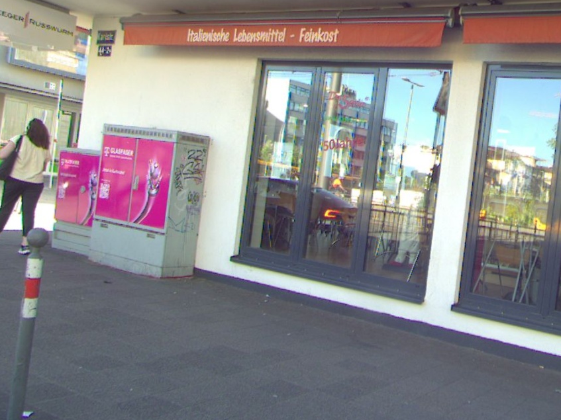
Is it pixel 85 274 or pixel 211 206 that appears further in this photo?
pixel 85 274

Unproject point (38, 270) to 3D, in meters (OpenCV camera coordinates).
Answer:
(-2.71, 0.67, 8.37)

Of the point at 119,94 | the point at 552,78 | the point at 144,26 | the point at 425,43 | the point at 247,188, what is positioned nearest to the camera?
the point at 552,78

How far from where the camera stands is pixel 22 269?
8.27 metres

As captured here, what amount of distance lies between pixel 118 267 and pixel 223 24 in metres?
3.19

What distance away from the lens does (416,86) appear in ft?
47.0

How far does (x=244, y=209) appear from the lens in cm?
822

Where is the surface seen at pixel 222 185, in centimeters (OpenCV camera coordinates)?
(-67, -29, 841)

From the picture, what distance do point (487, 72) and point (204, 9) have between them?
3.89 m

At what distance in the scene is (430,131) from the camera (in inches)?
663

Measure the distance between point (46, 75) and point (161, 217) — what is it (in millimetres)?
22224

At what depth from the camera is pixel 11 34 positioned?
9.67 meters

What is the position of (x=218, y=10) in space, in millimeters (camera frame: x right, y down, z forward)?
(-734, -2389, 8402)

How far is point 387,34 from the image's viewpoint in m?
6.44

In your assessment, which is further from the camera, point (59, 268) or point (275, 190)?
point (275, 190)

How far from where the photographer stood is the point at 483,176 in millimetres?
6160

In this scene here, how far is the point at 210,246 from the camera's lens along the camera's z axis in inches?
335

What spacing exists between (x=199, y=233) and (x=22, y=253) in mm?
2359

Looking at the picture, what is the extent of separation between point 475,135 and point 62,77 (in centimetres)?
2548

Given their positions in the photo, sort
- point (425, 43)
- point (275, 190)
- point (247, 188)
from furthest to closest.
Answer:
point (275, 190)
point (247, 188)
point (425, 43)

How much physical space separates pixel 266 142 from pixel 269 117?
0.31m

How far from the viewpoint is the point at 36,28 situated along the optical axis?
987cm

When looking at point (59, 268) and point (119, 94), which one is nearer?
point (59, 268)
